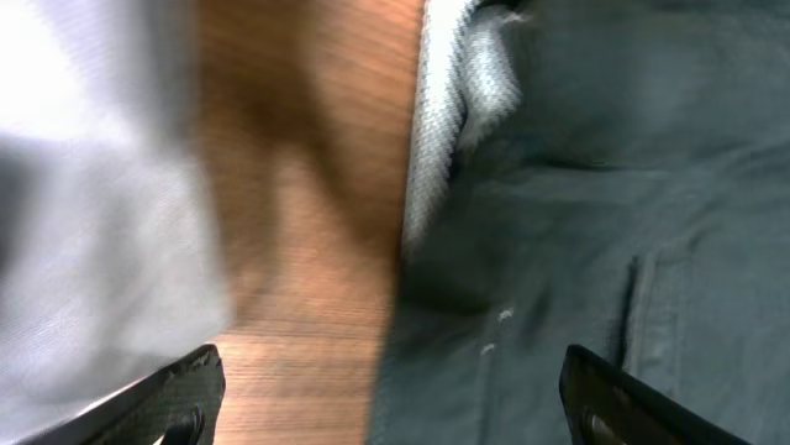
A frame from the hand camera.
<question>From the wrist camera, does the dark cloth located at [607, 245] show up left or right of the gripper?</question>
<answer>Right.</answer>
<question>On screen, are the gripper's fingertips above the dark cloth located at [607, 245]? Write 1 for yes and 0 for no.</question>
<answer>0.</answer>
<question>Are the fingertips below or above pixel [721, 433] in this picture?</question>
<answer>Above.</answer>
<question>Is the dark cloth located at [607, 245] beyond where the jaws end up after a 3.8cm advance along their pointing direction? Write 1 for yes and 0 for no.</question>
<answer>1</answer>
